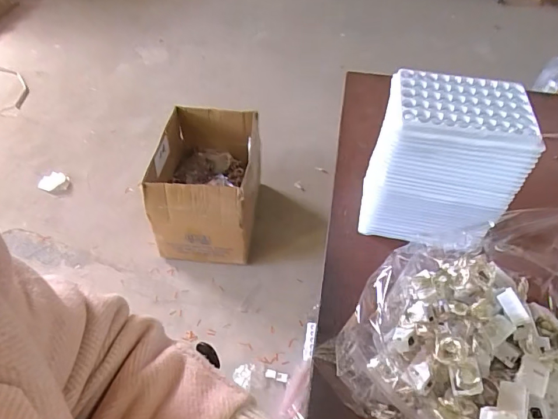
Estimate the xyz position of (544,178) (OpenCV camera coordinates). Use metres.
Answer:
(0.359, -0.041, 0.580)

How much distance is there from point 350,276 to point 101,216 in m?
1.18

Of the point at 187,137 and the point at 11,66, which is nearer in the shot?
the point at 187,137

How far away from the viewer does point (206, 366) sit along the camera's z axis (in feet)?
1.09

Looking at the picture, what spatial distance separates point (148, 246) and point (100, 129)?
653 millimetres

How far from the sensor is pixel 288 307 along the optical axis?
121.1cm

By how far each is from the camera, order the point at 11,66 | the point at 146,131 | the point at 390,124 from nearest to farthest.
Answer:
the point at 390,124
the point at 146,131
the point at 11,66

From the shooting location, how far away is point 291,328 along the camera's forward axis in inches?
46.64

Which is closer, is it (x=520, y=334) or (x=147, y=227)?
(x=520, y=334)

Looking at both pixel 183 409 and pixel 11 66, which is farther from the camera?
pixel 11 66

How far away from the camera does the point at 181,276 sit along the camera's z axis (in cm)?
128.8

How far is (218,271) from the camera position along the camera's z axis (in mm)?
1288

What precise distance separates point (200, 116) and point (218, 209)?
0.40 m

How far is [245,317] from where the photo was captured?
1.21 m

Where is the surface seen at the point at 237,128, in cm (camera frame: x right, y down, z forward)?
(-13.4, -26.1, 139.1)

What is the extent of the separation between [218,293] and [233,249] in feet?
0.44

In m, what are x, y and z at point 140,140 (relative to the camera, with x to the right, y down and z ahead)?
(-0.532, -0.263, 1.648)

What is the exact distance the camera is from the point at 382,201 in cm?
45.9

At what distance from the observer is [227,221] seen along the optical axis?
1.15 meters

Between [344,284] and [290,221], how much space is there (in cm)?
102.8

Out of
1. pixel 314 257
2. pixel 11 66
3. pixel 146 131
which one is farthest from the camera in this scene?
pixel 11 66

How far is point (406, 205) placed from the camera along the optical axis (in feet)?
1.49

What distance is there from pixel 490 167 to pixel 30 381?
1.275 ft
